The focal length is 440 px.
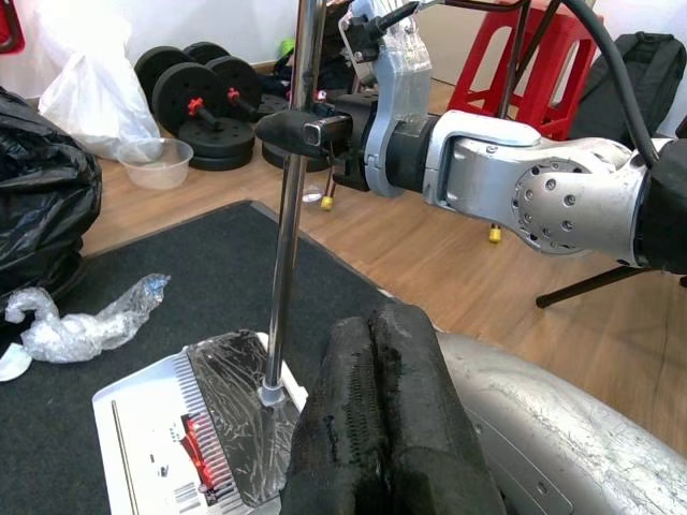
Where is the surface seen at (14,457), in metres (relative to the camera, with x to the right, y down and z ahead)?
(-0.387, 0.230, 0.500)

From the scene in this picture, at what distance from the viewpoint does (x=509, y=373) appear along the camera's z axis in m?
0.321

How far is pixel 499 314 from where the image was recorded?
0.867 metres

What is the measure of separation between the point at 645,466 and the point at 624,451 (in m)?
0.012

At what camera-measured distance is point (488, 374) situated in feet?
1.065

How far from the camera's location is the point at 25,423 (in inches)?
20.85

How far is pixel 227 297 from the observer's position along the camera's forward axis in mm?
751

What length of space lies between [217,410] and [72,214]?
369 millimetres

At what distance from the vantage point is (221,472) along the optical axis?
1.621 feet

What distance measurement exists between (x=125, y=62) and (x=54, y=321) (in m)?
0.695

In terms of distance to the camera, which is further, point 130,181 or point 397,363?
point 130,181

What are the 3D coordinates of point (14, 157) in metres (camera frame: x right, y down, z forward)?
(-0.523, -0.158, 0.672)

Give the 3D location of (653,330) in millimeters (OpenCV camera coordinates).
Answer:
(622, 149, 889)

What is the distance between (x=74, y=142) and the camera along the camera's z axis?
680mm

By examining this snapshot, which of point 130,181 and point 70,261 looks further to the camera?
point 130,181

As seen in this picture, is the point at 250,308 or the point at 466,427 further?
the point at 250,308

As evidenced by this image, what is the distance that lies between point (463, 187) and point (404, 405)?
227 mm

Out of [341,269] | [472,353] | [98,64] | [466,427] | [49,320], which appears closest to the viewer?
[466,427]

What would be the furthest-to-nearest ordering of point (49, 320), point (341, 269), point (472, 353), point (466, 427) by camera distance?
point (341, 269) > point (49, 320) > point (472, 353) > point (466, 427)

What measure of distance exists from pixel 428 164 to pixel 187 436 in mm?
460

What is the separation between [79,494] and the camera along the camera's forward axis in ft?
1.575

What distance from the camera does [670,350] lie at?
85.8 cm

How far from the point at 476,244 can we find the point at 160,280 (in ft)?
2.274
